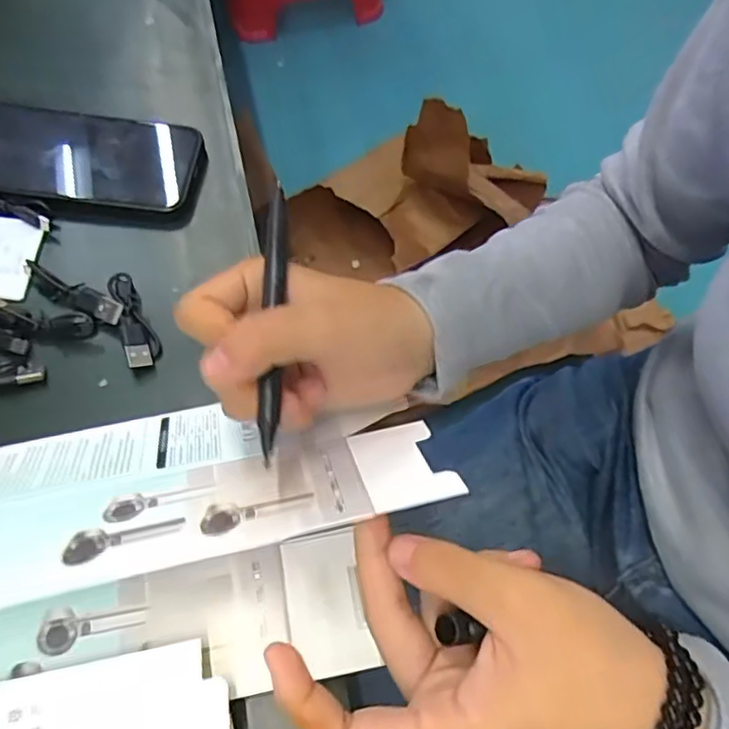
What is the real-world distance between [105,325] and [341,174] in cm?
91.3

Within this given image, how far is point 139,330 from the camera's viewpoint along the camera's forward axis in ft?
1.149

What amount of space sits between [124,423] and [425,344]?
0.514 feet

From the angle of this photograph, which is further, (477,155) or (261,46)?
(261,46)

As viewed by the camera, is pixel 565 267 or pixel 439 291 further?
pixel 565 267

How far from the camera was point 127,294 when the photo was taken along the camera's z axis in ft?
1.178

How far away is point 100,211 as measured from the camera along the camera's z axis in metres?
0.389

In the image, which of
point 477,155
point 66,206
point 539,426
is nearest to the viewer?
point 66,206

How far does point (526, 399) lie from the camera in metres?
0.475

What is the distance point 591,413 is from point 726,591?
0.134m

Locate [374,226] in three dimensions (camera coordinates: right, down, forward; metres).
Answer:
(0.020, -0.271, 1.250)

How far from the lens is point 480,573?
0.222 meters

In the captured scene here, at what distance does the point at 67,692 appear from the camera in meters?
0.245

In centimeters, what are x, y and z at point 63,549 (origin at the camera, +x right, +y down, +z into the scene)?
(-11.3, 6.9, 23.9)

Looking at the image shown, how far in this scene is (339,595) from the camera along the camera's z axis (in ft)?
0.929

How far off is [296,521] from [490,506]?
0.657ft

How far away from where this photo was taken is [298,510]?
0.245 metres

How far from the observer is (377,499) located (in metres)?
0.246

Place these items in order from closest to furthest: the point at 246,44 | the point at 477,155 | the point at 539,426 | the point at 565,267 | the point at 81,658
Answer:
the point at 81,658, the point at 565,267, the point at 539,426, the point at 477,155, the point at 246,44

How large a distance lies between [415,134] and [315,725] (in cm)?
99.4

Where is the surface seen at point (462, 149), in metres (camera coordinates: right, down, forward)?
(0.166, -0.367, 1.086)

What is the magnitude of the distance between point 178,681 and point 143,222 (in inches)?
10.37

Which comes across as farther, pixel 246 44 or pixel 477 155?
pixel 246 44
